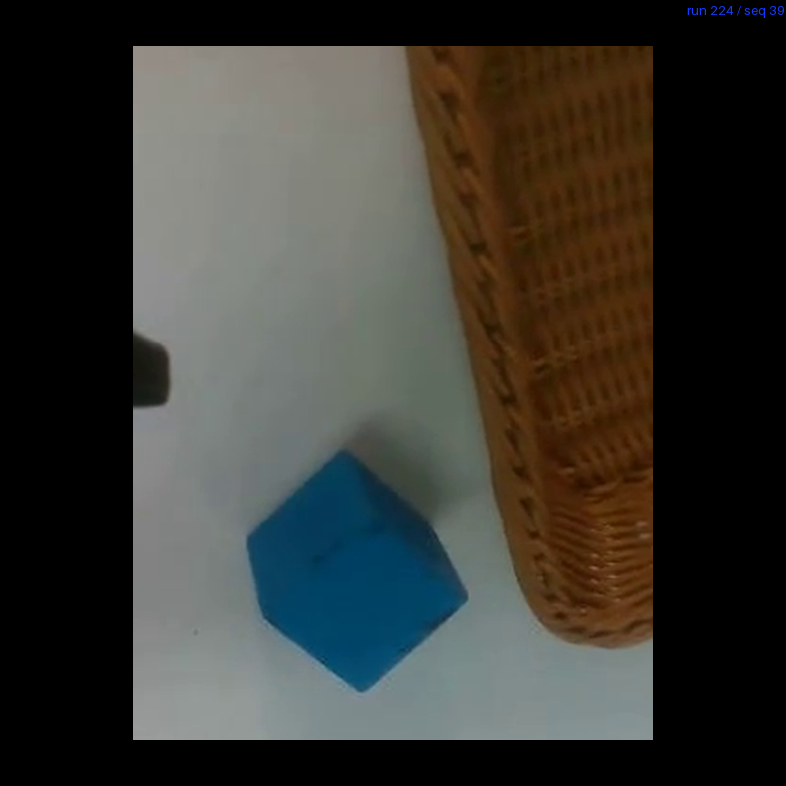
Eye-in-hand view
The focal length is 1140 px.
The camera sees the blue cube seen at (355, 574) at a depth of 355 millimeters.
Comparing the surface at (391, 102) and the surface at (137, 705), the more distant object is the surface at (137, 705).
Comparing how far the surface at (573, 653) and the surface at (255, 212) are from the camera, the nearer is the surface at (255, 212).
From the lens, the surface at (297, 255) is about 362 millimeters away.
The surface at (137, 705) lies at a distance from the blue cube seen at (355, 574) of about 115 millimeters.
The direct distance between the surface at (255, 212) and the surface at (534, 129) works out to 90 millimeters.
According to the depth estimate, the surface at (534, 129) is 356 millimeters from the camera.
